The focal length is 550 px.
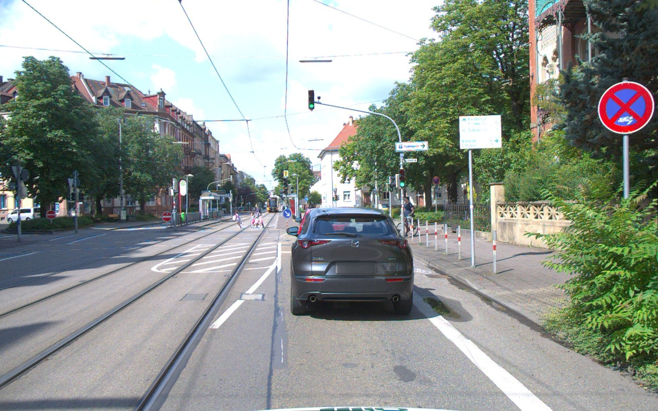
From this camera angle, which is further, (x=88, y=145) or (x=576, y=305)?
(x=88, y=145)

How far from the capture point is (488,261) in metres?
14.2

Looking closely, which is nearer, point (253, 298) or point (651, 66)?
point (253, 298)

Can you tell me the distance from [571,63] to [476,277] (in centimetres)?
467

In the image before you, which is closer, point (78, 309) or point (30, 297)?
point (78, 309)

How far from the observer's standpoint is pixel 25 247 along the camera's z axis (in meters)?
26.9

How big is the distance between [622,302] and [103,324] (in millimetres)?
6256

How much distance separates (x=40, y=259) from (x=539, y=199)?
1657 centimetres

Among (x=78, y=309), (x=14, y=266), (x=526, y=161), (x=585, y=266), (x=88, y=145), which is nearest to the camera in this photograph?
(x=585, y=266)

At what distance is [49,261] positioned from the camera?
18016 mm

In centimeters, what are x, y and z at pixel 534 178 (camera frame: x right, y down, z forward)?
(640, -72, 1771)

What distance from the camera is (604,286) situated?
5.91m

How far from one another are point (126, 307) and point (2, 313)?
5.77 feet

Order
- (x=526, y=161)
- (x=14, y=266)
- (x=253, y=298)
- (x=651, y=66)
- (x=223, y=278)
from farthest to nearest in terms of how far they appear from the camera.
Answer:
(x=526, y=161) > (x=14, y=266) > (x=223, y=278) > (x=651, y=66) > (x=253, y=298)

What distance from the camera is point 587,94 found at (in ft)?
32.7

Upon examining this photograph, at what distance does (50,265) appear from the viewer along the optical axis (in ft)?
54.5

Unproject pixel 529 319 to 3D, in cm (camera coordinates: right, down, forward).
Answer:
(285, 163, 809)

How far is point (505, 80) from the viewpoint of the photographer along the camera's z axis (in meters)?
32.5

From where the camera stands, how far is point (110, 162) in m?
53.1

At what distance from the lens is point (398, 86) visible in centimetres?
5304

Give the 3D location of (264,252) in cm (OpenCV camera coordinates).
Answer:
(-229, 159, 1823)

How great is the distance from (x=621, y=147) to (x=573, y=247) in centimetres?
801

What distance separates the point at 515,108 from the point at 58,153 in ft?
114
